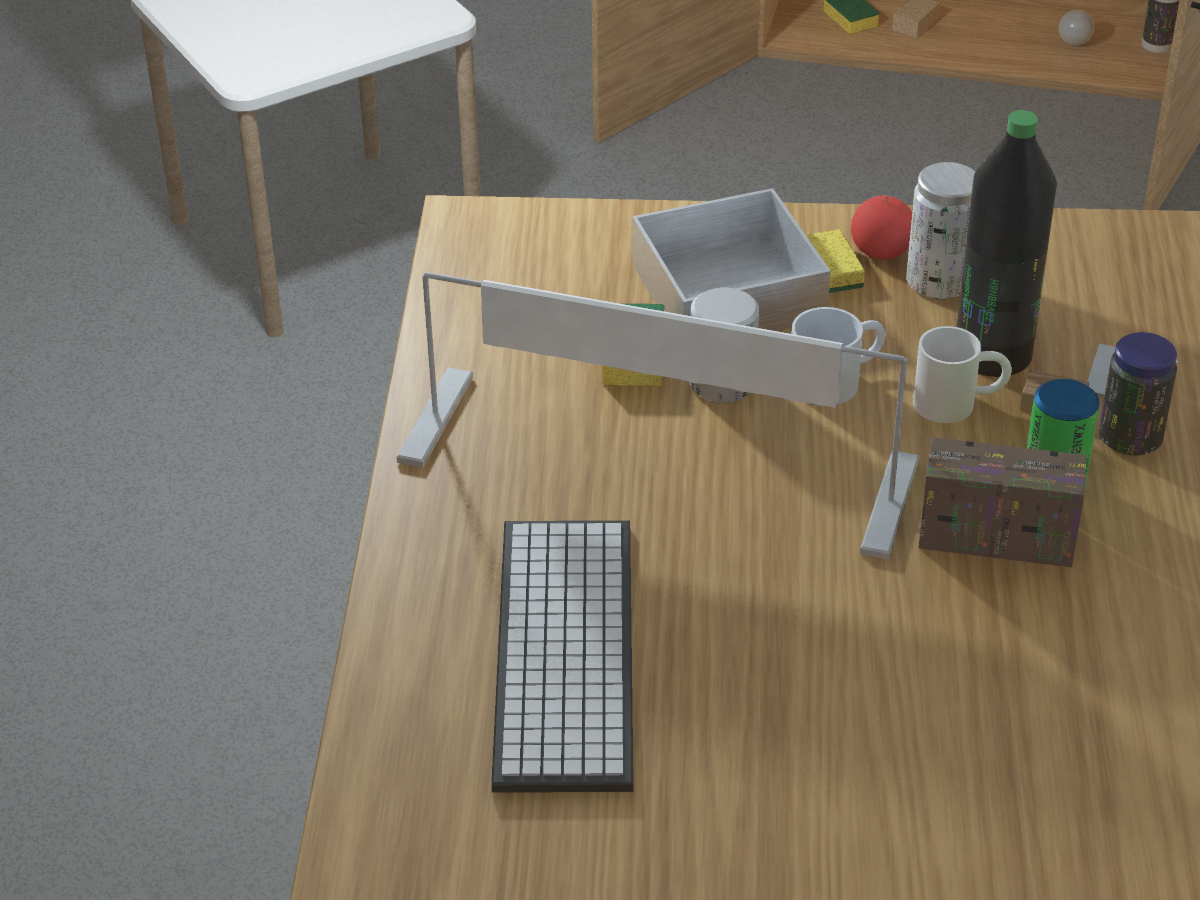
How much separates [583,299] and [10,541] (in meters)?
1.39

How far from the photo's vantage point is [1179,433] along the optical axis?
2.48m

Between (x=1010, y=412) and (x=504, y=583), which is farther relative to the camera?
(x=1010, y=412)

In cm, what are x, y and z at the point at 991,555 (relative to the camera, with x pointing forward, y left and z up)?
(232.8, -39.9, -10.7)

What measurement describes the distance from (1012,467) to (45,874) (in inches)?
54.47

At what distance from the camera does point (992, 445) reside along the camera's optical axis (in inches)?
91.03

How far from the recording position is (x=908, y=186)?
13.340 ft

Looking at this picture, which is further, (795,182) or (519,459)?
(795,182)

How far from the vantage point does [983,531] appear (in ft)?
7.58

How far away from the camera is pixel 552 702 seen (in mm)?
2162

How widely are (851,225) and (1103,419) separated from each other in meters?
0.43

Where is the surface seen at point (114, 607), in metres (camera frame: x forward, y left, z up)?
(3.278, 0.696, -0.226)

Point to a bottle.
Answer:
[1008,246]

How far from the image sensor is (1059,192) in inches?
159.31

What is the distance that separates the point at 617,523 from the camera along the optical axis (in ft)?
7.71

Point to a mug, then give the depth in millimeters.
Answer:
[952, 374], 2449 millimeters

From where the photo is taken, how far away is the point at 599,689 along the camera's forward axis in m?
2.17

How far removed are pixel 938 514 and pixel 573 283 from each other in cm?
59.8

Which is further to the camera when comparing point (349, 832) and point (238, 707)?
point (238, 707)
